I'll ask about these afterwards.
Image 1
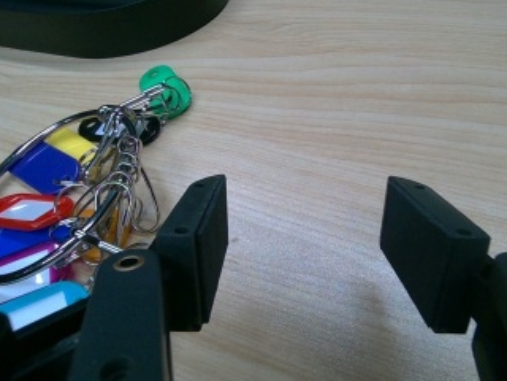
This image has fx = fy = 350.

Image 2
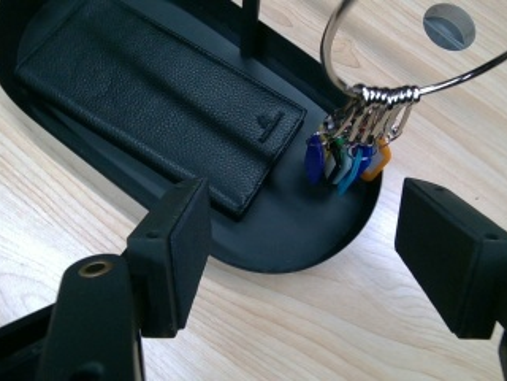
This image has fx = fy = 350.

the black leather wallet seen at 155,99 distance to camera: 24.7 cm.
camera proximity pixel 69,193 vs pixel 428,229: Pixel 428,229.
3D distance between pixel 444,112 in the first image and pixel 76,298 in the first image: 17.7 cm.
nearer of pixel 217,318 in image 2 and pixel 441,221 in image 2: Pixel 441,221 in image 2.
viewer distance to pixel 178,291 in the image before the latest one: 7.5 cm.
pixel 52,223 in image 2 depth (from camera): 24.4 cm.
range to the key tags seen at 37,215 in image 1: 14.6 cm.
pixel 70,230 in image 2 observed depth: 24.4 cm.
